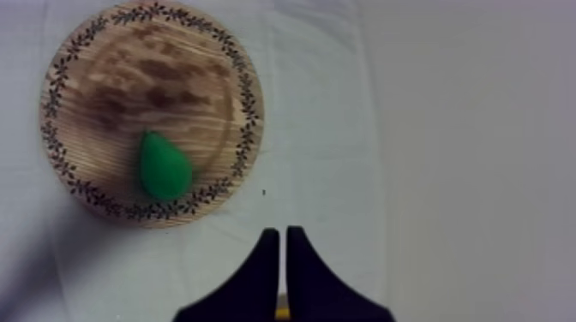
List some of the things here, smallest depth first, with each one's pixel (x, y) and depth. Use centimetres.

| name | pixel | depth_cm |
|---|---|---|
| green teardrop-shaped object | [166, 173] | 34.5 |
| round wooden plate | [171, 69] | 40.4 |
| white cloth | [316, 168] | 51.9 |

